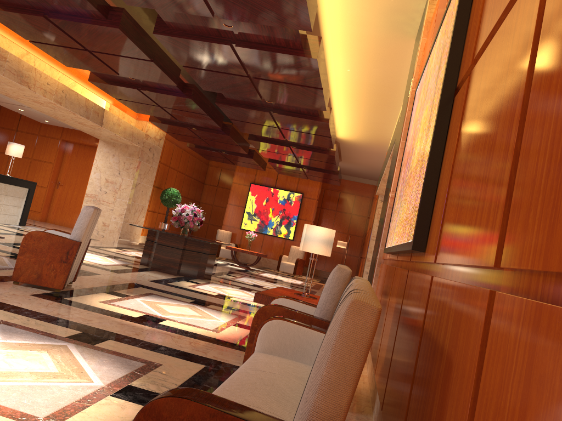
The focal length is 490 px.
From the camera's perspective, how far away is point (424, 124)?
2.79 m

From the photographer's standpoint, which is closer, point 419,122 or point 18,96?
point 419,122

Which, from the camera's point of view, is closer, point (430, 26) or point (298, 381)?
point (298, 381)

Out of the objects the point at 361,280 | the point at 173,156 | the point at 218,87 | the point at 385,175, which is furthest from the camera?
the point at 173,156

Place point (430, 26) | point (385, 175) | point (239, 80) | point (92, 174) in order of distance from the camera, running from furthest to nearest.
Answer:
point (92, 174), point (385, 175), point (239, 80), point (430, 26)

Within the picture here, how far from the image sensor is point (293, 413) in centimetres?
195

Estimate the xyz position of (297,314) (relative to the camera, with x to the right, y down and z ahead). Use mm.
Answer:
(116, 856, 3370)

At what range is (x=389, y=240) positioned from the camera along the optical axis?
3700mm

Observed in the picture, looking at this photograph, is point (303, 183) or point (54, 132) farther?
point (303, 183)

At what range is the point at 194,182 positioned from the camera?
1921cm

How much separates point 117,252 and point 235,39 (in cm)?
649

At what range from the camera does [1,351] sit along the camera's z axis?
3036 millimetres

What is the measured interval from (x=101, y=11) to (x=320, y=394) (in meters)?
6.17

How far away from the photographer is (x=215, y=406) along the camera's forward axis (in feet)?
4.20

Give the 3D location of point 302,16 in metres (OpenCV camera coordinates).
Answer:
(0.22, -1.75, 4.87)

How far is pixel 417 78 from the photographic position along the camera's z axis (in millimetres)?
5302

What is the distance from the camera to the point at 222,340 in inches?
183

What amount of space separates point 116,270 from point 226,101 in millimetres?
3592

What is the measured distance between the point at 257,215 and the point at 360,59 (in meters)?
10.4

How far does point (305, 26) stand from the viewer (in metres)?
5.09

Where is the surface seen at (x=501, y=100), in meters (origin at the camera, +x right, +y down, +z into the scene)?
(0.59, -0.24, 1.30)

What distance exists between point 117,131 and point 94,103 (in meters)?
1.31

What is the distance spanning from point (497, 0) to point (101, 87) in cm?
945
